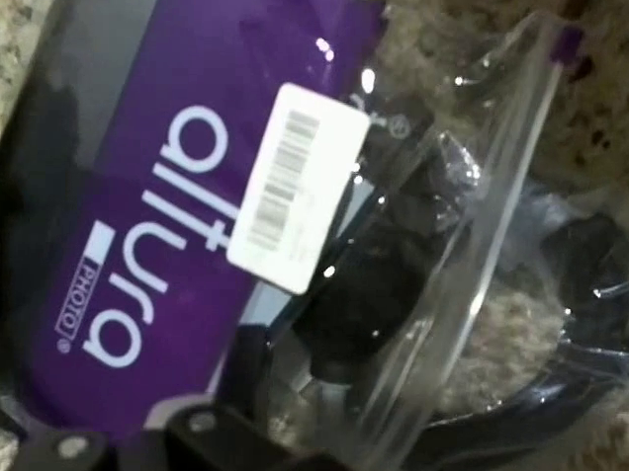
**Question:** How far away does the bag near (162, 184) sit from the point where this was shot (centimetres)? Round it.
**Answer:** approximately 21 cm

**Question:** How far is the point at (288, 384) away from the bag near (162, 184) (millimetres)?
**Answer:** approximately 70 mm

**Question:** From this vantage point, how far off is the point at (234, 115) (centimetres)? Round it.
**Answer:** approximately 20 cm

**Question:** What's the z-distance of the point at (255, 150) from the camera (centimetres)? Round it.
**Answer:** approximately 20 cm

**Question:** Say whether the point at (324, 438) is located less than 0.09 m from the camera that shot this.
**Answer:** no

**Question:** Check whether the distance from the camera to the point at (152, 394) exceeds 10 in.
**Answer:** no

